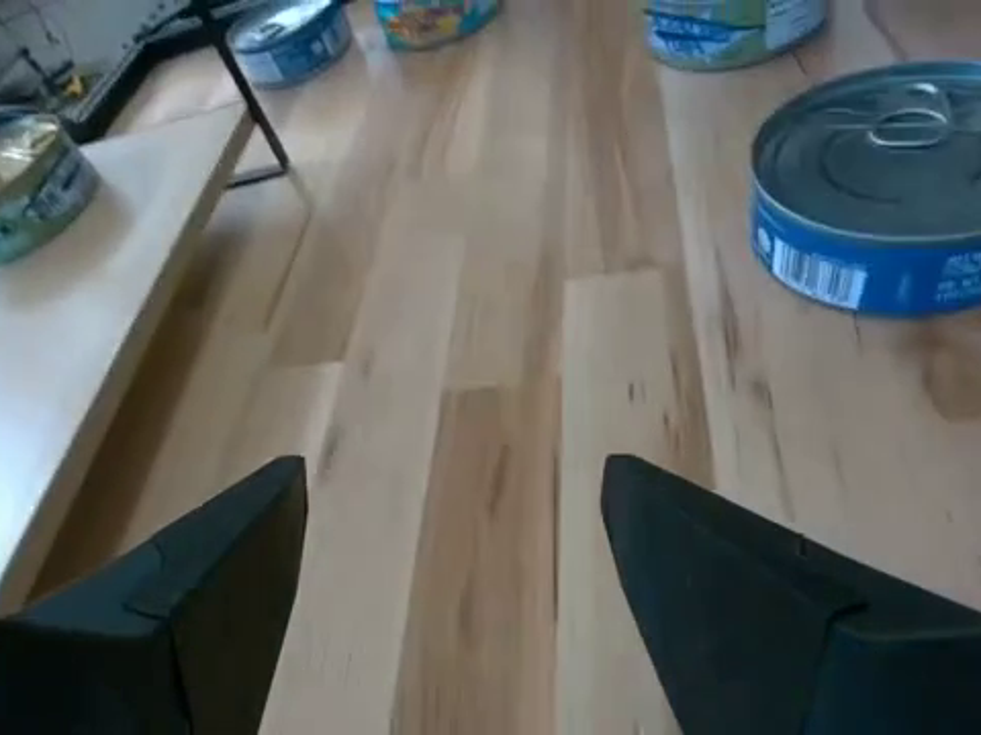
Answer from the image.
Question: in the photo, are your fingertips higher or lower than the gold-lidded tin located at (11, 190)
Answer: Lower.

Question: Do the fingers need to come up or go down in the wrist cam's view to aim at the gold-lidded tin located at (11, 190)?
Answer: up

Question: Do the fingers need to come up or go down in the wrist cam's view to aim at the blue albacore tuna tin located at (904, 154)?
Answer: up

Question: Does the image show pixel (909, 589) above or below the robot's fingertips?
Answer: Below.

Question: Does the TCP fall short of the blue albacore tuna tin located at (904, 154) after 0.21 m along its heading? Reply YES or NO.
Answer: NO.

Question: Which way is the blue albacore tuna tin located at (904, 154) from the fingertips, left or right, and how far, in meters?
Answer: right: 0.141

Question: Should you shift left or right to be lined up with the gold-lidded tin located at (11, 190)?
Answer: left

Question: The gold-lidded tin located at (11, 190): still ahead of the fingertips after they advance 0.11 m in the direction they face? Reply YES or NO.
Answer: YES.

